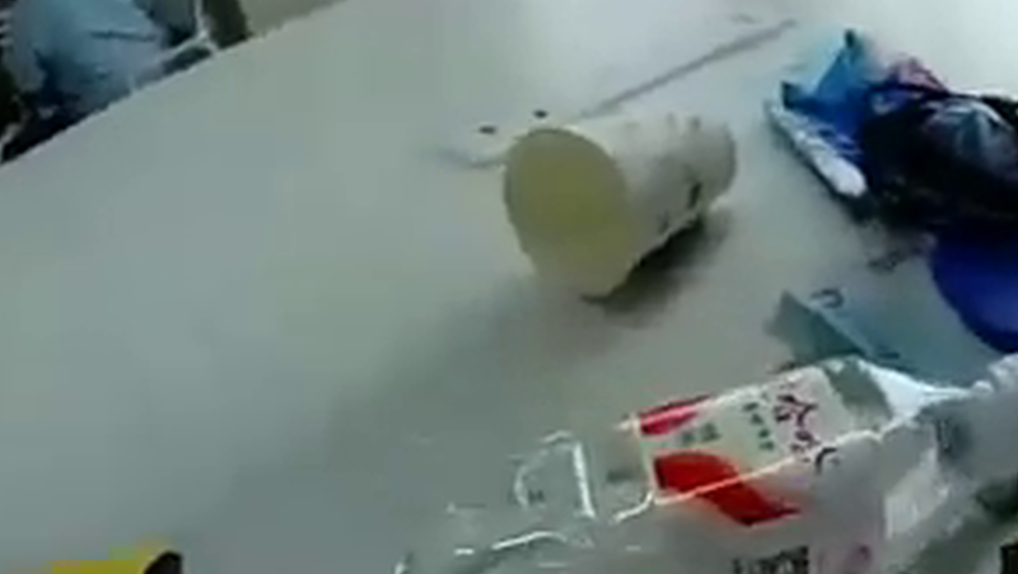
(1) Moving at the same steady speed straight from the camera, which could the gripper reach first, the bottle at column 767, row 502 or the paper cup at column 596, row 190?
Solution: the bottle
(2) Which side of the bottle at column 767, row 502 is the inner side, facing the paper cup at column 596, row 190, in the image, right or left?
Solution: left
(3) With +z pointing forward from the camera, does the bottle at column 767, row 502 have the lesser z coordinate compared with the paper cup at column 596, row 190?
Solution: yes
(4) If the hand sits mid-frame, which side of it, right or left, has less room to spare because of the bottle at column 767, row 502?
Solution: right
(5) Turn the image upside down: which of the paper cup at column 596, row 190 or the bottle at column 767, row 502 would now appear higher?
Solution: the bottle
